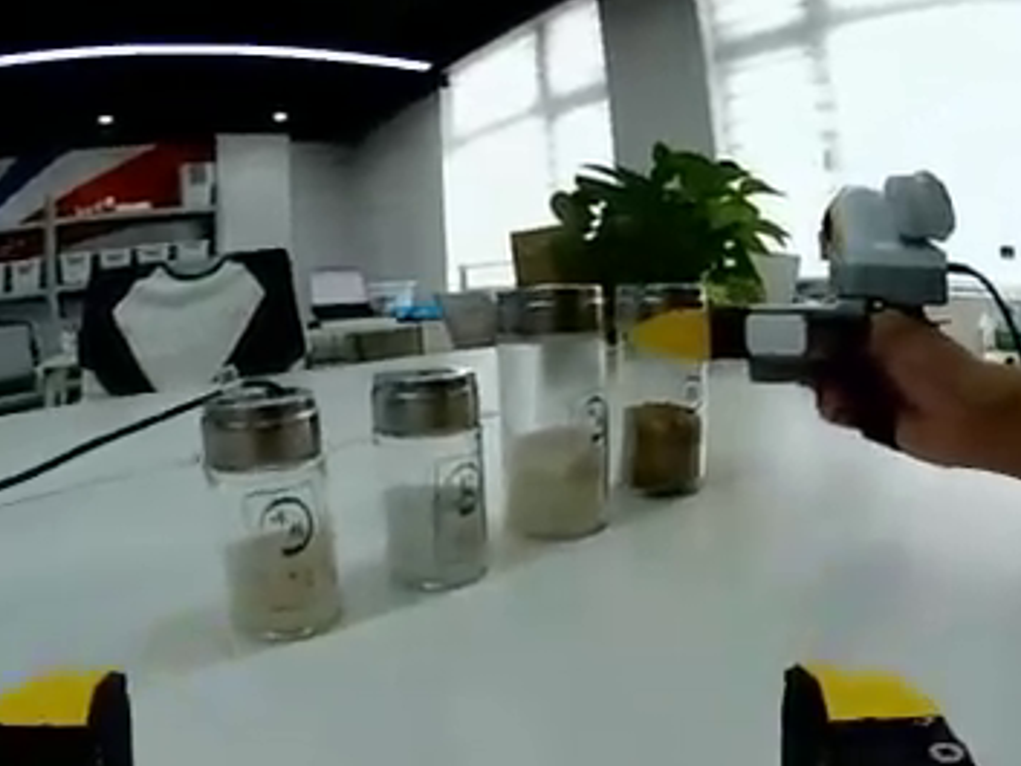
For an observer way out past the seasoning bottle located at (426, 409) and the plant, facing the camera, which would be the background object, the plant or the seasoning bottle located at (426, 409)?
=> the seasoning bottle
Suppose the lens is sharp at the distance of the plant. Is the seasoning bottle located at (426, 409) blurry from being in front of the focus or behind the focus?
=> in front of the focus
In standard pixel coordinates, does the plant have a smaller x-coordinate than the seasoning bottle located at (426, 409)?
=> no
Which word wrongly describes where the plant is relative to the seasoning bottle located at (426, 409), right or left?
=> left
